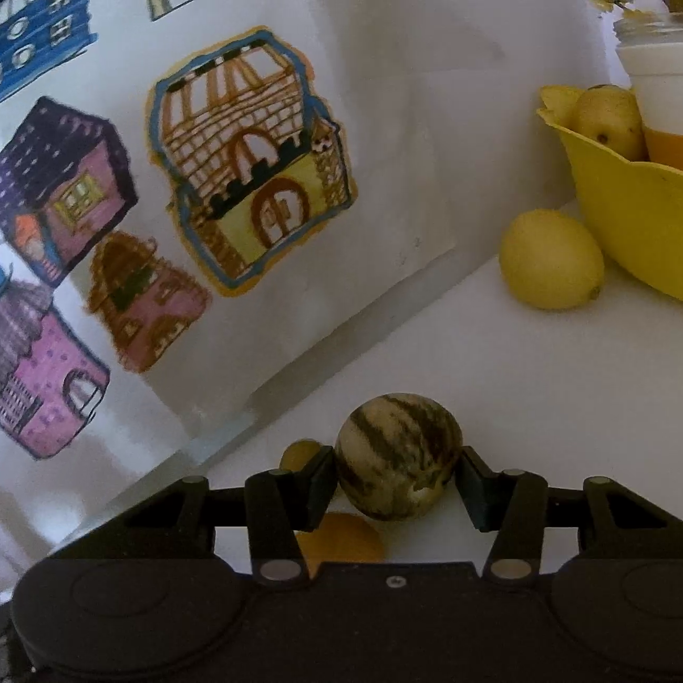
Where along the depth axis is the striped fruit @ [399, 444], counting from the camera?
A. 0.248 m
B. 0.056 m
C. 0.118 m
C. 0.118 m
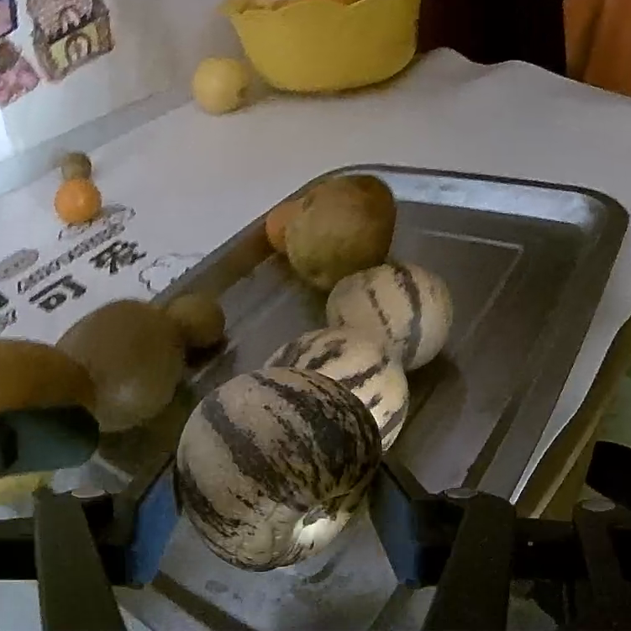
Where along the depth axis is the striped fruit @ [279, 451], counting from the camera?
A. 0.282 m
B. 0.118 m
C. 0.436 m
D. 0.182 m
B. 0.118 m
